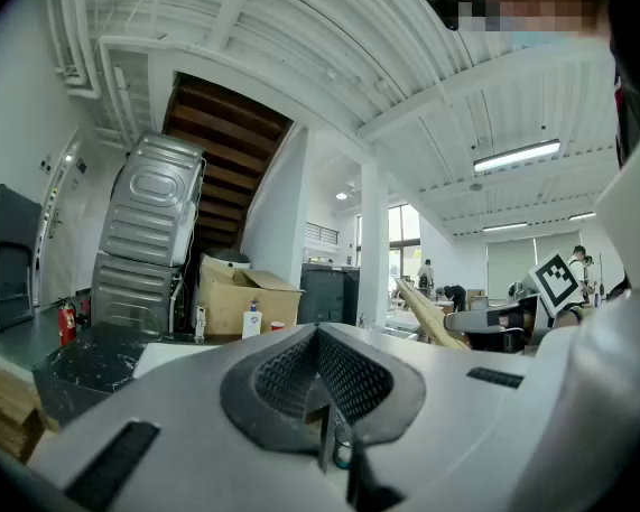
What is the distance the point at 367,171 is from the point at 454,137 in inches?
50.66

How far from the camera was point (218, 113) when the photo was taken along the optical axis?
120.2 centimetres

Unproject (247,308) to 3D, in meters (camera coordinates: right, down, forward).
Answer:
(-0.389, 0.288, 0.849)

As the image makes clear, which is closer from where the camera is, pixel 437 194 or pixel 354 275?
pixel 354 275

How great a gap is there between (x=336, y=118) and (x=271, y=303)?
5.971ft

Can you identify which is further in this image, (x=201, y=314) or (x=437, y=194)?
(x=437, y=194)

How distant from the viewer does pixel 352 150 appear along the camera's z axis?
68.98 inches

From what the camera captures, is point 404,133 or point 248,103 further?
point 404,133

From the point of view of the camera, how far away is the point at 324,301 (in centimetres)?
161.9

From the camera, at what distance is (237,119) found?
131.2 centimetres

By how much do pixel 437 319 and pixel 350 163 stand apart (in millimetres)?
4101

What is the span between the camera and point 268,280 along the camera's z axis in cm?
113.8

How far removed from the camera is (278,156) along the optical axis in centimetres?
202.7

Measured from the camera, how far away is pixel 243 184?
189.8cm

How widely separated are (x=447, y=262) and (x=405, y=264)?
1.582 meters

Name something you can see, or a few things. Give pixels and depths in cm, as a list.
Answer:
- soap bottle (251, 319): 79.1 cm
- strip (430, 309): 22.9 cm

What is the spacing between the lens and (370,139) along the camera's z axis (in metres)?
1.657

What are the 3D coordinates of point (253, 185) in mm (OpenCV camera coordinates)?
(-854, -913, 1984)
